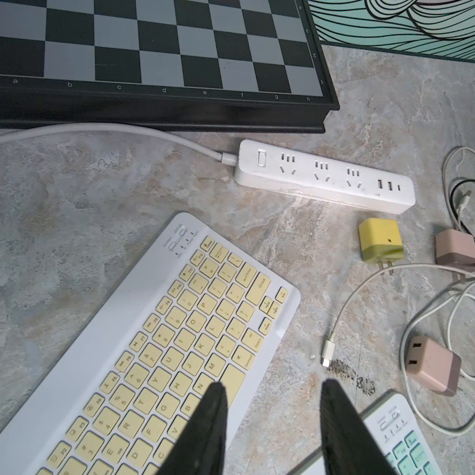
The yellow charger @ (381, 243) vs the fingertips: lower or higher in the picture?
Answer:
The yellow charger @ (381, 243) is higher in the picture.
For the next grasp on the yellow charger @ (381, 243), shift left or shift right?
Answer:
From what I can see, right.
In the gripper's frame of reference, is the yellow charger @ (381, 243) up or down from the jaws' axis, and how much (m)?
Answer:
Move the gripper 0.05 m down.
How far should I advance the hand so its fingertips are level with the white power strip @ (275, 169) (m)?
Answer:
It's 0.23 m.
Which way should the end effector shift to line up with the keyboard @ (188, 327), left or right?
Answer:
Pretty sure it's left.
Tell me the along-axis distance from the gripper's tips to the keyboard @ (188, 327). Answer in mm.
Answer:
I'd say 127 mm.
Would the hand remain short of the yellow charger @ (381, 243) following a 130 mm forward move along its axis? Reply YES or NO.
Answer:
YES
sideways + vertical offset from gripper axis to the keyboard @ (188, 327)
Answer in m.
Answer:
It's 0.08 m left and 0.09 m down in the gripper's frame.
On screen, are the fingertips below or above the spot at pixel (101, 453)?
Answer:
The fingertips appear above the spot at pixel (101, 453) in the photo.
